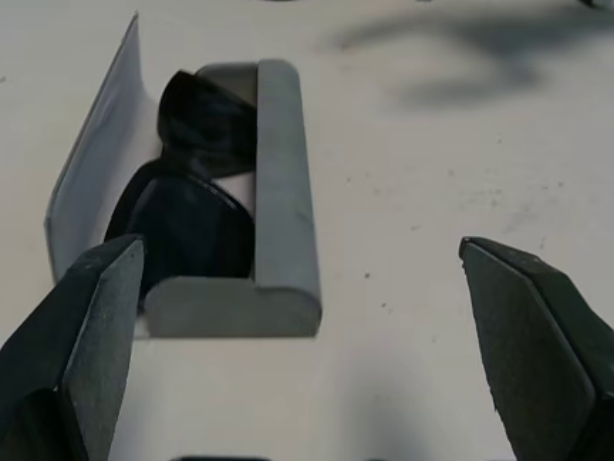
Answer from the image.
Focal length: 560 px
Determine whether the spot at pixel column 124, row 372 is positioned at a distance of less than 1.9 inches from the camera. Nope.
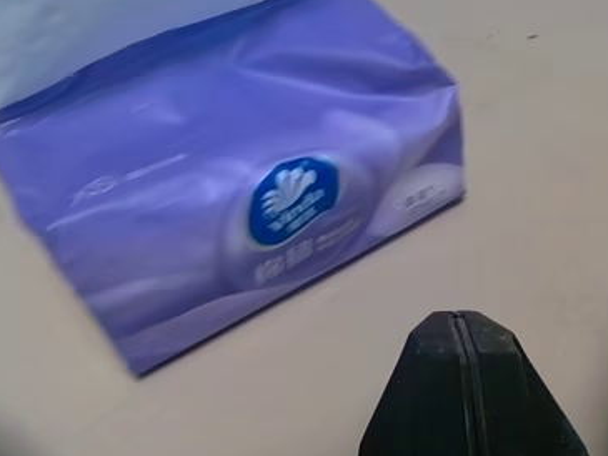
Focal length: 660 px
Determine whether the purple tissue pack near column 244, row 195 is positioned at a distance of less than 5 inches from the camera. Nope.
